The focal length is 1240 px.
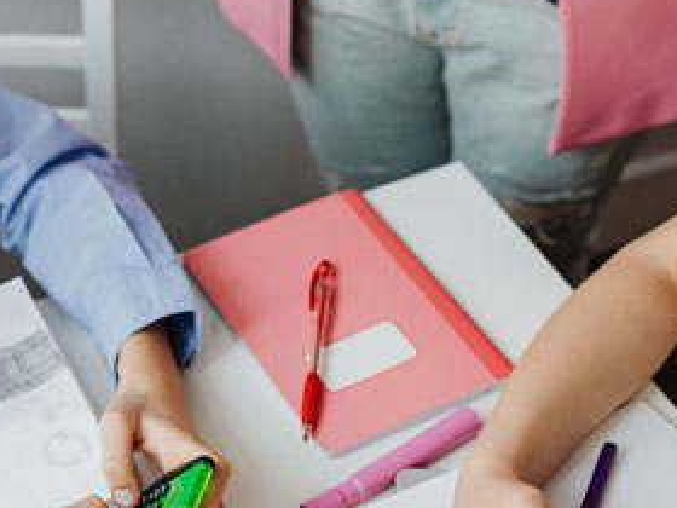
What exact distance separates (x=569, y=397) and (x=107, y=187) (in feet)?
1.36

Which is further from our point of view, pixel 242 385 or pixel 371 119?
pixel 371 119

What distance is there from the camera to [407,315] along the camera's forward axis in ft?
3.04

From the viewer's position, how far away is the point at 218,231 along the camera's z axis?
1856 millimetres

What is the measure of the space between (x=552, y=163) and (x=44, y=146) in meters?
0.48

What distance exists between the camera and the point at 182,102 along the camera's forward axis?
168 centimetres

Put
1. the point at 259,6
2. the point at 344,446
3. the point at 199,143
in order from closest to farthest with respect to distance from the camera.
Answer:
the point at 344,446 → the point at 259,6 → the point at 199,143

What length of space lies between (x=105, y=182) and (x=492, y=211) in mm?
314

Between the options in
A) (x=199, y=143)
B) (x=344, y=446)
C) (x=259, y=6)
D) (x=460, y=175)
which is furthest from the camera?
(x=199, y=143)

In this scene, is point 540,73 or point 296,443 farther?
point 540,73

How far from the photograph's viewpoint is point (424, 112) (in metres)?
1.27

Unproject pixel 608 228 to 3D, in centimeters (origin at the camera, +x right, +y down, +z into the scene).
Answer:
(41, -4, 201)

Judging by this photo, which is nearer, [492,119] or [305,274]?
[305,274]

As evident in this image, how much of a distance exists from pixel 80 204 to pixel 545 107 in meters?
0.44

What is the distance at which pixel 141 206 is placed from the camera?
1005mm

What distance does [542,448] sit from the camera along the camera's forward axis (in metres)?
0.81

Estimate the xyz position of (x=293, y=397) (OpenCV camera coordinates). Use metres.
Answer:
(-0.03, 0.10, 0.87)

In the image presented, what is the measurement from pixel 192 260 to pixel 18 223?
166 mm

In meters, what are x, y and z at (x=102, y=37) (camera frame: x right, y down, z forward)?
(-0.23, -0.21, 1.22)

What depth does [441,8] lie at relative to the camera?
3.72 feet

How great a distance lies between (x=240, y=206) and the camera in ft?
6.02

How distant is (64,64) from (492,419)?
650mm

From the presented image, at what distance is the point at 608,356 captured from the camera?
86 cm
